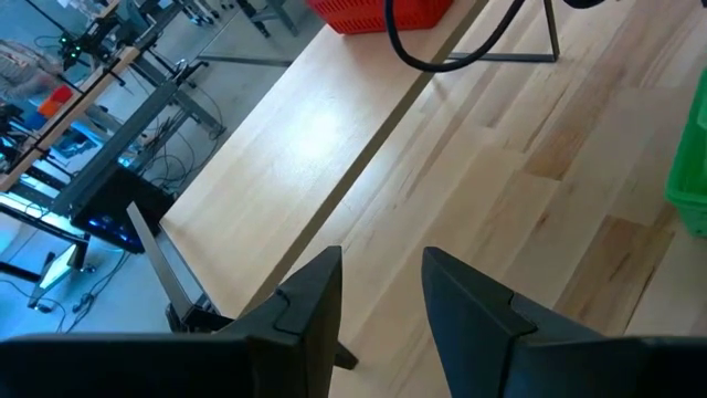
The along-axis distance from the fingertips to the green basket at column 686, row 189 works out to 11.2cm.
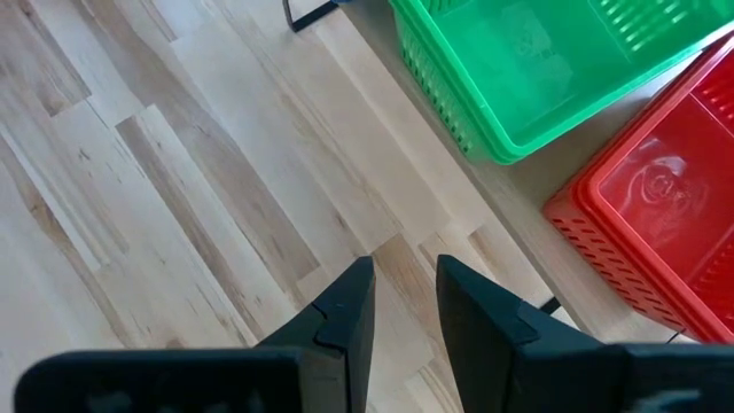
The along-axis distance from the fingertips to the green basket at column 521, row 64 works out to 17.0cm.
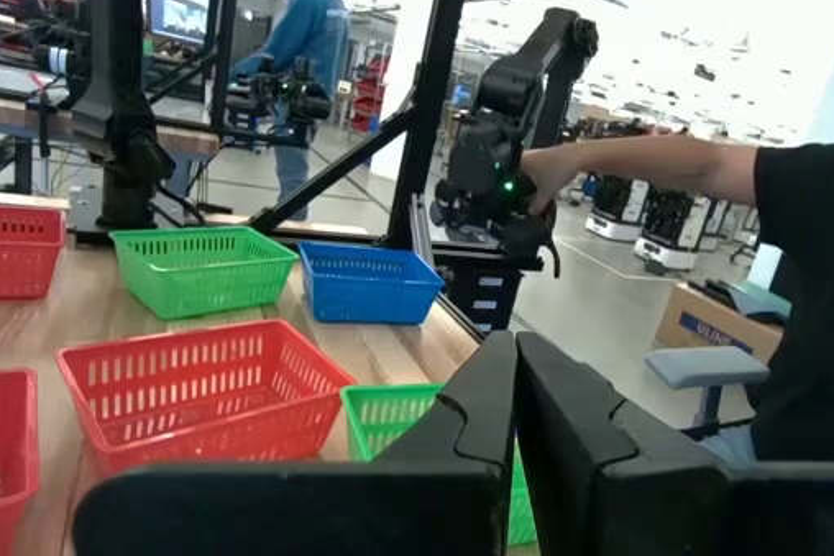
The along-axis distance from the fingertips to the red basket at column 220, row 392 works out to 25.4cm.
